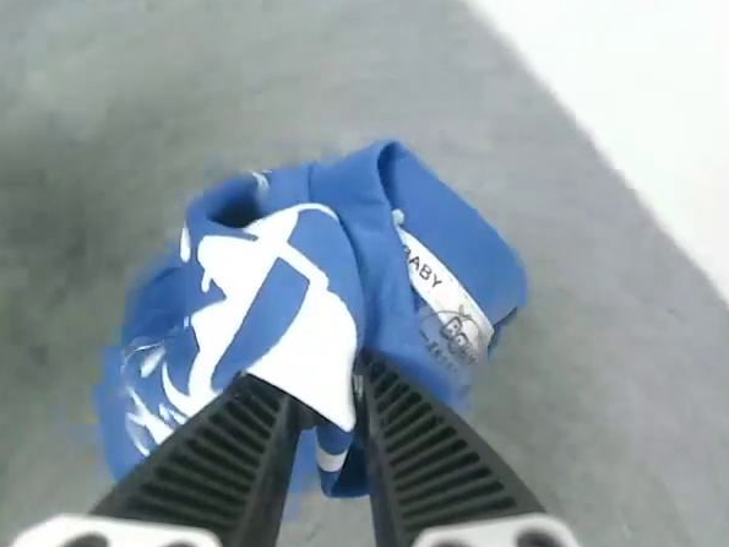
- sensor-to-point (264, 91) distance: 32 cm
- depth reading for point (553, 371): 35 cm
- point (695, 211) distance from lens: 37 cm
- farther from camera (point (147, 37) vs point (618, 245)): point (618, 245)
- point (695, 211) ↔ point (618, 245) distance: 5 cm
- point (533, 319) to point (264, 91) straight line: 22 cm
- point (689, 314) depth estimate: 39 cm
